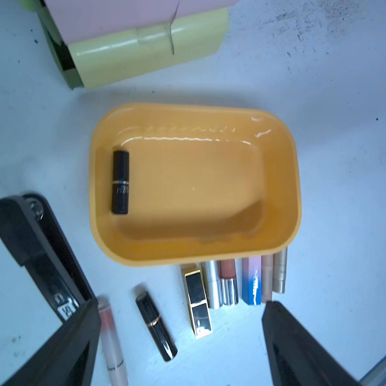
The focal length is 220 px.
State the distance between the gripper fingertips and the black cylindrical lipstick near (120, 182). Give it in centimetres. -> 20.0 cm
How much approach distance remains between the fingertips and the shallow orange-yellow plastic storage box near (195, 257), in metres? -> 0.118 m
